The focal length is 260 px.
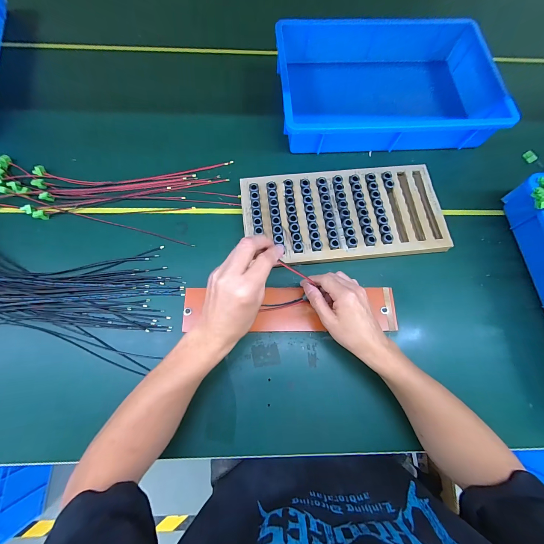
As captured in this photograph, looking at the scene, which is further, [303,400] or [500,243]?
[500,243]

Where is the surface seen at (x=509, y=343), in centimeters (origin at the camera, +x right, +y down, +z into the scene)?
(39.1, 11.7, 42.0)

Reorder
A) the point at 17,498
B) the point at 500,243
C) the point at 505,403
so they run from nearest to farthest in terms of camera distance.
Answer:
the point at 505,403, the point at 500,243, the point at 17,498

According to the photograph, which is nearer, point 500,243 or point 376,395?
point 376,395

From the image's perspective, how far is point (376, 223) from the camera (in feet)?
1.456

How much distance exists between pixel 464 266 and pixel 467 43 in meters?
0.482

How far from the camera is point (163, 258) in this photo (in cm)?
44.5

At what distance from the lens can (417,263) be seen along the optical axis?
452 mm

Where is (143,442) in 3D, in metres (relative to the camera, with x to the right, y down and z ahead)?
(-0.148, 0.197, 0.294)

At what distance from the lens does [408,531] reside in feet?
0.892

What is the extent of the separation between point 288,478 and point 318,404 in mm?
106

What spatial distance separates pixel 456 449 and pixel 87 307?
0.560m

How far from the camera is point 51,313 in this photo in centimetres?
41.1

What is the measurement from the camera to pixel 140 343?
1.324 ft

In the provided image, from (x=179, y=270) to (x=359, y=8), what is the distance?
116.2 cm

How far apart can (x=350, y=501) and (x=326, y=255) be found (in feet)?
1.116

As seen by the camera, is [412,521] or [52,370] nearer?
[412,521]

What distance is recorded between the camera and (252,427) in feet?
1.233

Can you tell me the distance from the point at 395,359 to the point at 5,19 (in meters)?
1.089

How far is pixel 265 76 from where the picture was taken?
54.6cm

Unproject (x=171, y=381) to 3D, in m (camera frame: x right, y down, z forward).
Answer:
(-0.118, 0.129, 0.301)

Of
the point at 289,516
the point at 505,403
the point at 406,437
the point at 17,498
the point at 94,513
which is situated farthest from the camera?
the point at 17,498

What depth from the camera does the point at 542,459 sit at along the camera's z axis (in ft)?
2.277
